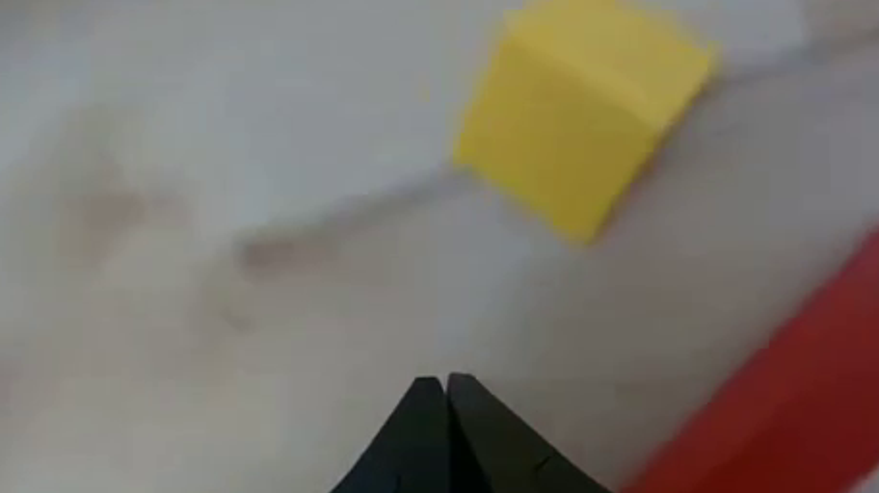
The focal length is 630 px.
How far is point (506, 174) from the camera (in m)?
0.117
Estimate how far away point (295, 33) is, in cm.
13.6
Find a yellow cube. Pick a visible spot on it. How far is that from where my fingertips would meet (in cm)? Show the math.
Where the fingertips would meet: pixel (433, 405), depth ≈ 10.9 cm
Yellow cube: pixel (602, 70), depth ≈ 10.3 cm
Ahead = object depth - fingertip depth = 10.3 - 10.9 = -0.6 cm
Right of the fingertips ≈ 2.7 cm
Down from the fingertips ≈ -5.7 cm
Distance = √(ahead² + right² + down²) = √((-0.6)² + 2.7² + (-5.7)²) = 6.3 cm
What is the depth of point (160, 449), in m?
0.145
